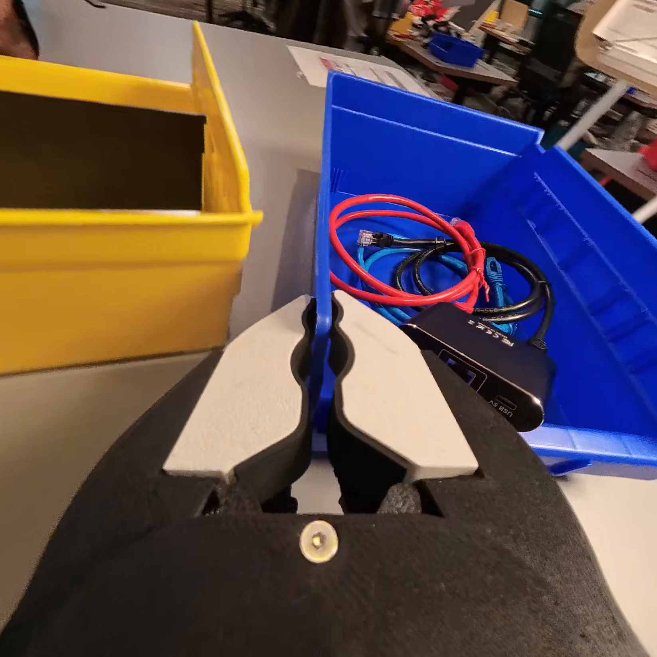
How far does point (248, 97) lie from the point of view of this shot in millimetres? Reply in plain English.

Relative to the camera, point (248, 97) sits at a depth of 448 mm.

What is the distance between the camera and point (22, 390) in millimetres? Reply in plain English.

Along the camera's viewing axis, point (22, 390) is 162 mm out.

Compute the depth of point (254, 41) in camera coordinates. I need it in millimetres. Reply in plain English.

The distance between the lens and point (254, 41) is 621 mm.

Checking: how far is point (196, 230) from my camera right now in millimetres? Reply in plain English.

From the lens, point (196, 230) is about 124 mm away.

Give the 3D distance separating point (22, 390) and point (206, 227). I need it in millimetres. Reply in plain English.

As the crow flies, point (22, 390) to point (206, 227) is 133 mm.

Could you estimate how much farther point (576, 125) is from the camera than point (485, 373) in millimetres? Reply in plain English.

Compared with point (485, 373), point (576, 125) is farther from the lens by 277 mm.

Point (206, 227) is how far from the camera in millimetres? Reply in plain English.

Point (206, 227) is at a depth of 125 mm.

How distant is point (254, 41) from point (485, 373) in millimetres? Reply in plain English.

The direct distance between point (485, 373) and point (254, 41) works out to 787 mm.

